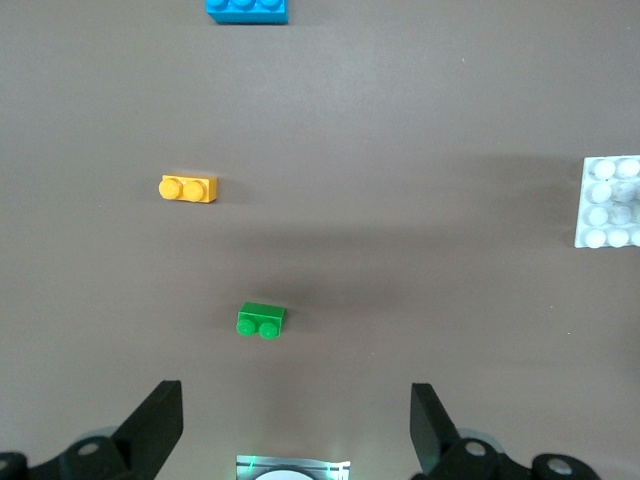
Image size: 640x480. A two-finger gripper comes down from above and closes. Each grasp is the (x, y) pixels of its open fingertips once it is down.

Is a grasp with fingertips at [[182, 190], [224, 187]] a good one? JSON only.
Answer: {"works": false, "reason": "finger_hits_object"}

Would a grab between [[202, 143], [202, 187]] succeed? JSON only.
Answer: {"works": false, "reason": "finger_hits_object"}

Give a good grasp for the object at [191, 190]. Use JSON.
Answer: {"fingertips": [[191, 168], [191, 205]]}

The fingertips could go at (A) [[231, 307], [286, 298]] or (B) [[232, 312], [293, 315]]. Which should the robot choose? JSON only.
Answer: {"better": "B", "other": "slips"}

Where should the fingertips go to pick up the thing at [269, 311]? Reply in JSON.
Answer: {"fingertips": [[233, 309], [289, 325]]}

